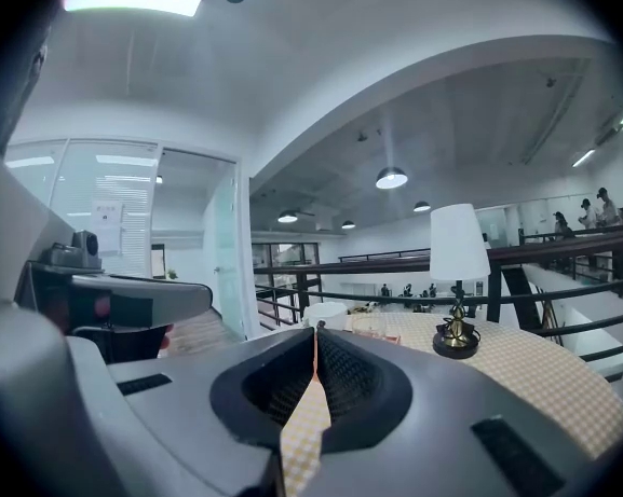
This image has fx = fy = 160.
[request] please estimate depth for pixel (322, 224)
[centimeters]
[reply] 511.4 cm, roughly.
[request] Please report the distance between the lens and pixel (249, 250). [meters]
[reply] About 1.815 m from the camera.
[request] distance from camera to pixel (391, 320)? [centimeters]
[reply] I'd say 57.6 cm.
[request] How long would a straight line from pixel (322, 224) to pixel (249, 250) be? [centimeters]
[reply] Just about 355.0 cm.
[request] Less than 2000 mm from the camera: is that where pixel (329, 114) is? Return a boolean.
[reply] true
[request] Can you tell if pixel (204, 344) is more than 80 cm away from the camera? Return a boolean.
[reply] true
